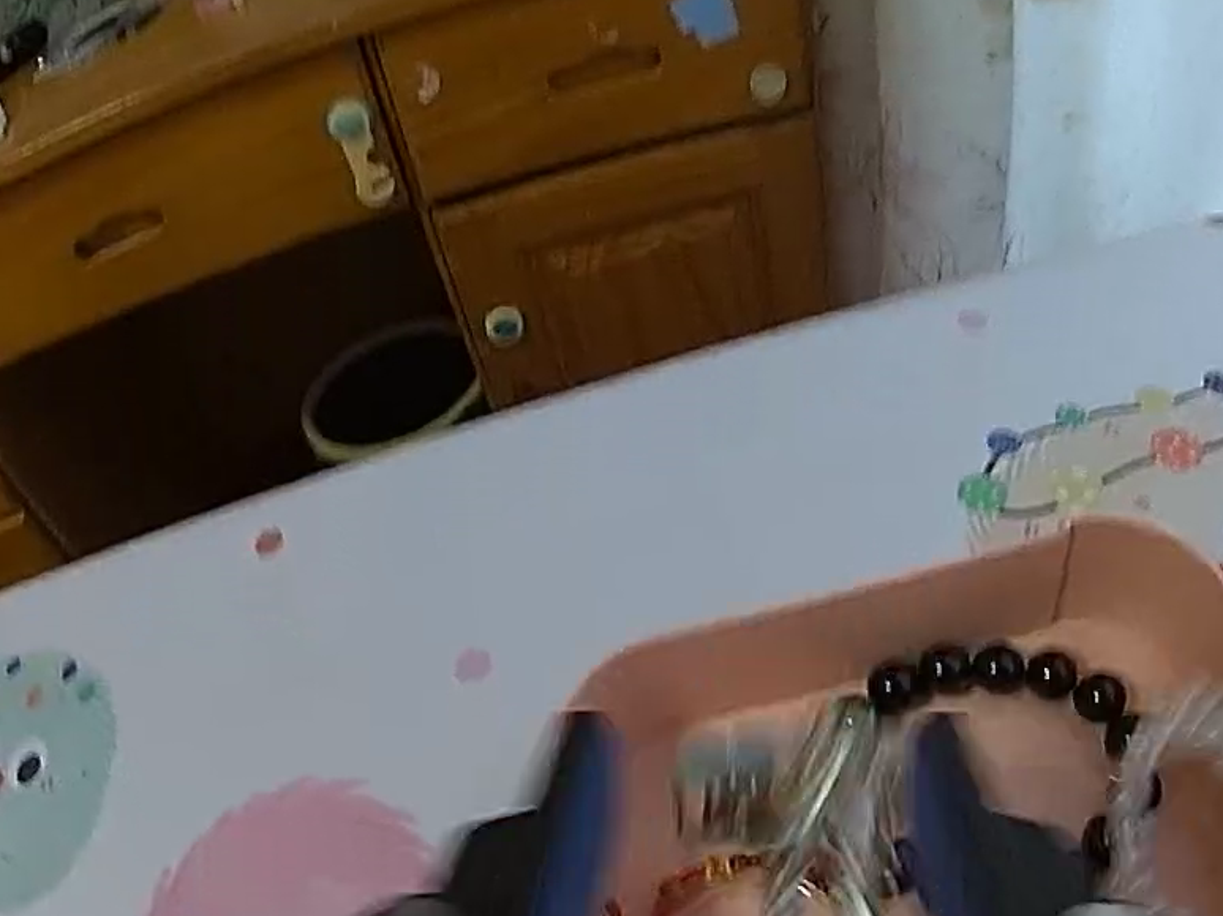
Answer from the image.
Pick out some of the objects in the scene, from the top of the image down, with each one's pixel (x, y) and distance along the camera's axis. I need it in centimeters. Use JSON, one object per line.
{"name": "black trash bin", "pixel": [410, 381], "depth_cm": 111.8}
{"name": "black bead bracelet", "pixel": [899, 686], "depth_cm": 26.4}

